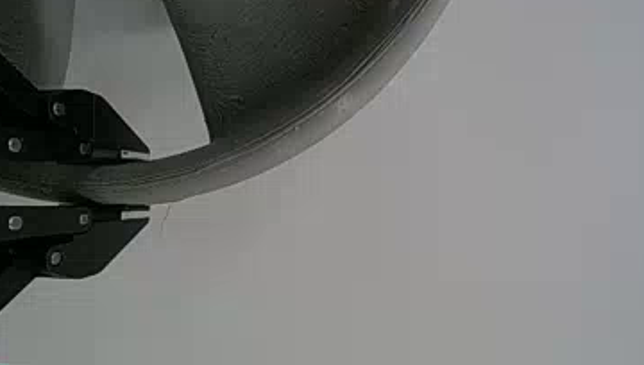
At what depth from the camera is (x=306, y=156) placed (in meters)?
0.28

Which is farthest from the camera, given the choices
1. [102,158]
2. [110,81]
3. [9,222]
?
[110,81]

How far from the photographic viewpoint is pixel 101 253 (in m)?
0.12

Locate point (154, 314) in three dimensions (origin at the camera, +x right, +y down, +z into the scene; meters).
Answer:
(-0.123, 0.097, 0.278)

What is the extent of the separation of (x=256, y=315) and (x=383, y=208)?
0.397ft

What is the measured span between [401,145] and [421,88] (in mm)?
43

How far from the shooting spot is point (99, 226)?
12.1 cm

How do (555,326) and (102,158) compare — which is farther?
(555,326)

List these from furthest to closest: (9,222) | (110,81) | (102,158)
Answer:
(110,81) > (102,158) > (9,222)

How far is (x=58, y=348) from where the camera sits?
0.907ft

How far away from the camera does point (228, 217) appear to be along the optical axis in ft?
0.91

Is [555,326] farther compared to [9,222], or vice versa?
[555,326]

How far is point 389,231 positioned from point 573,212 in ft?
0.43

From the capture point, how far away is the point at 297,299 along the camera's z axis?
0.28m

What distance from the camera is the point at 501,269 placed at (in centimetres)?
28.3

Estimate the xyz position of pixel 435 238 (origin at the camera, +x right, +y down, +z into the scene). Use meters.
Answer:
(0.081, 0.040, 0.281)

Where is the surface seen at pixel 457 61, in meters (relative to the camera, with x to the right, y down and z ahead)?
(0.095, -0.086, 0.278)

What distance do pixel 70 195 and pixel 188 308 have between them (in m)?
0.18

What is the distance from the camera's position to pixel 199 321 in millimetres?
279

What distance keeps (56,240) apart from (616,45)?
0.35 m

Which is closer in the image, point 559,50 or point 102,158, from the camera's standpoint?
point 102,158

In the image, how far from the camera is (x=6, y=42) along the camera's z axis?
0.14m

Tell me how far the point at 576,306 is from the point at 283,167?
0.23m
